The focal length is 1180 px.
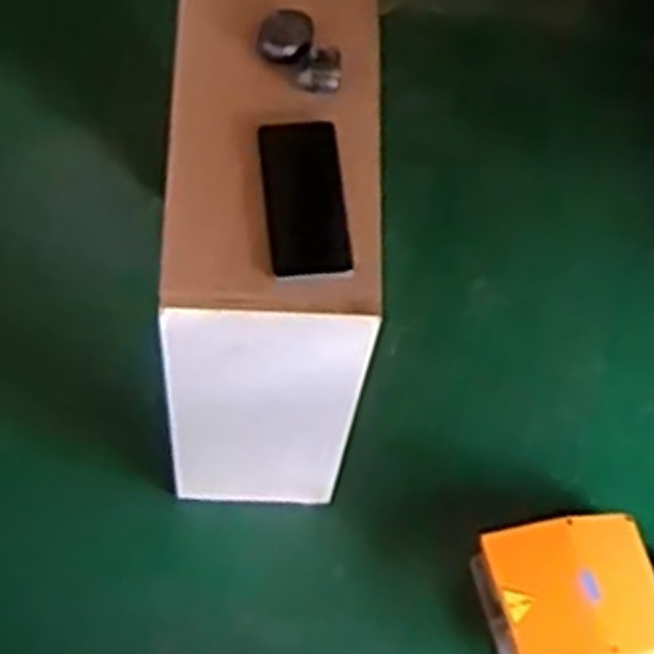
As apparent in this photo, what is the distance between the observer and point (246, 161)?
3.608 feet

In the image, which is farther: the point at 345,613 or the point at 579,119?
the point at 579,119

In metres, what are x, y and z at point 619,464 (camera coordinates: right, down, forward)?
(0.377, 0.179, 1.546)

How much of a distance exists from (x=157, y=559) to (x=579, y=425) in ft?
1.883

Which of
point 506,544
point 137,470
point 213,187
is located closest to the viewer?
point 213,187

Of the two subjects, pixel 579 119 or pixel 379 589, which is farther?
pixel 579 119

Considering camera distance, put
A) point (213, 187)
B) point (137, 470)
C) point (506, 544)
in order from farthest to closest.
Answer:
1. point (137, 470)
2. point (506, 544)
3. point (213, 187)

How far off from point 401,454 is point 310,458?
0.422 ft

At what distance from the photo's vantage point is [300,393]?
1.490m

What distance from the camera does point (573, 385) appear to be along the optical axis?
156.0cm

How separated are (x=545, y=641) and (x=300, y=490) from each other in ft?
1.178

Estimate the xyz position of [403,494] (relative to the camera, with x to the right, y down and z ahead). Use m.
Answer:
(0.098, 0.216, 1.524)

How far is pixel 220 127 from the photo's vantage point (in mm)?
1121

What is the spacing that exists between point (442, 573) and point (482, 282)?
389 mm

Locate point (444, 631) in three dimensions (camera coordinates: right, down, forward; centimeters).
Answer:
(14.7, 37.8, 145.9)

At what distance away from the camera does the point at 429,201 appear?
1609mm

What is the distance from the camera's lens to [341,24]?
45.45 inches

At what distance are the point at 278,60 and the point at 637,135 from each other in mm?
673

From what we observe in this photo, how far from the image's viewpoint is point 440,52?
164.6cm

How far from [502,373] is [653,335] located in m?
0.205

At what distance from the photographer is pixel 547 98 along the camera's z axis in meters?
1.641

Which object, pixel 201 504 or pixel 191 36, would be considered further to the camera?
pixel 201 504

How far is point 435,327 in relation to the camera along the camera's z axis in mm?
1577
